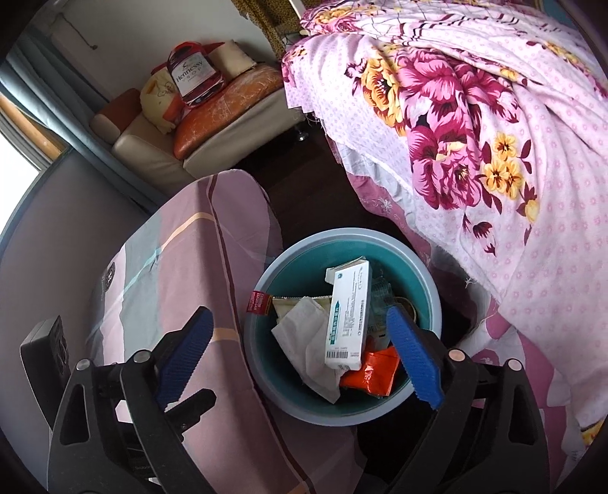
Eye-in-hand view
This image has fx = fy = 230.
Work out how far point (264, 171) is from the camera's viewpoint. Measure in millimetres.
1224 mm
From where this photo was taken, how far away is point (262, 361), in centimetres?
26.3 cm
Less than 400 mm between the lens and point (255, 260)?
No
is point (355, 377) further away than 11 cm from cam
Yes
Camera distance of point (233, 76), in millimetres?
1040 mm
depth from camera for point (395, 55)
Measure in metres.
0.216 m
